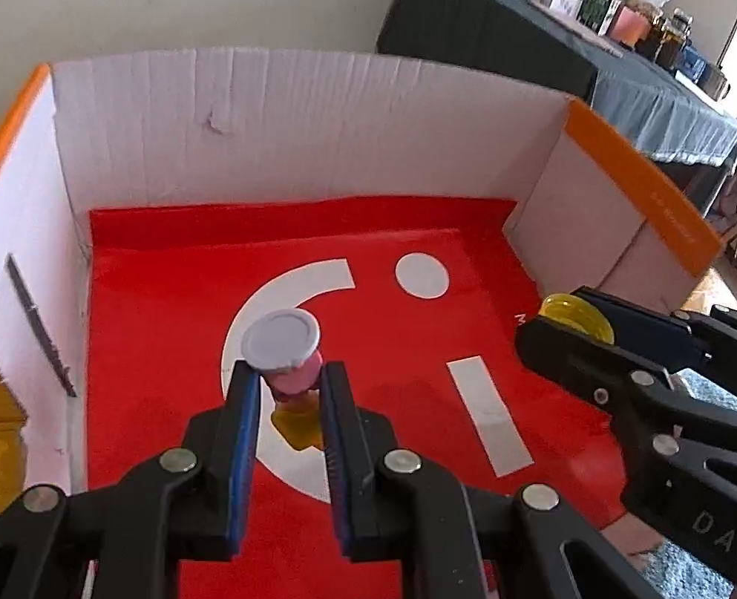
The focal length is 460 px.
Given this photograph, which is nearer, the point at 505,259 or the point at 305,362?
the point at 305,362

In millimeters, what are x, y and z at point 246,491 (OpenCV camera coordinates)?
(-22, 37, 79)

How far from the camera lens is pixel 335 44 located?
1141mm

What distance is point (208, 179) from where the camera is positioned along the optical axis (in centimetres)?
20.4

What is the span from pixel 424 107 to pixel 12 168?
0.618 ft

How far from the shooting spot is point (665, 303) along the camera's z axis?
20.2 centimetres

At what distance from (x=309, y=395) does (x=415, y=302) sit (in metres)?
0.14

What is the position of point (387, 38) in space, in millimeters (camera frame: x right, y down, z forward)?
(80, -738, 1155)

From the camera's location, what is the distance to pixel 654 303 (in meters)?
0.21

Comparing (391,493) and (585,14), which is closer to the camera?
(391,493)

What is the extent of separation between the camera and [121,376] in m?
0.17

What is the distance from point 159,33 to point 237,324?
1.05 metres

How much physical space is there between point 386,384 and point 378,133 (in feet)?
0.41

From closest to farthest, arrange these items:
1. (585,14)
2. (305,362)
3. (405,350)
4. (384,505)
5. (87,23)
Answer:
1. (384,505)
2. (305,362)
3. (405,350)
4. (87,23)
5. (585,14)

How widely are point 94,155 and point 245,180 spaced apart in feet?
0.25

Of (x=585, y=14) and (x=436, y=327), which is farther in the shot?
(x=585, y=14)

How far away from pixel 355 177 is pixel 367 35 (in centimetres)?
115.6

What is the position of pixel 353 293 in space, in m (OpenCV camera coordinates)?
(-0.008, -0.003, 0.241)

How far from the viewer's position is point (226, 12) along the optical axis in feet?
3.06

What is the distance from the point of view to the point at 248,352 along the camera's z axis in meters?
0.12

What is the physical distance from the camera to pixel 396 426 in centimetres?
19.9

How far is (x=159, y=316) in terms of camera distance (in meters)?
0.20

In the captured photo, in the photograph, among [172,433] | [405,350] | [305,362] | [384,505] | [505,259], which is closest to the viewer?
[384,505]
